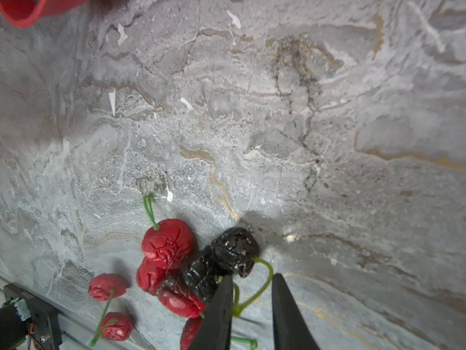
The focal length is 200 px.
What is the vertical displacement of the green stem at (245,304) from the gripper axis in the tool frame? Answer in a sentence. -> In the wrist camera image, the vertical offset of the green stem at (245,304) from the gripper's pointing line is 0.044 meters down.
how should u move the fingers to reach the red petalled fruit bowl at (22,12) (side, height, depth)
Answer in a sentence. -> I can touch the red petalled fruit bowl at (22,12) with my fingertips by moving 0.142 meters left, 0.117 meters up and 0.093 meters forward.
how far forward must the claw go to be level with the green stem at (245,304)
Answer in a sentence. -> The green stem at (245,304) lies ahead of the gripper tips, along the gripper axis, by 0.019 meters.
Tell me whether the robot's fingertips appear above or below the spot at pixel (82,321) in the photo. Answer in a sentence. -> The robot's fingertips appear above the spot at pixel (82,321) in the photo.
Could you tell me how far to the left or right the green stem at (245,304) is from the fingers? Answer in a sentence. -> The off-center distance of the green stem at (245,304) from the gripper centerline is 0.002 meters left.
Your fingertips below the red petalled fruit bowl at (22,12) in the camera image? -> Yes.
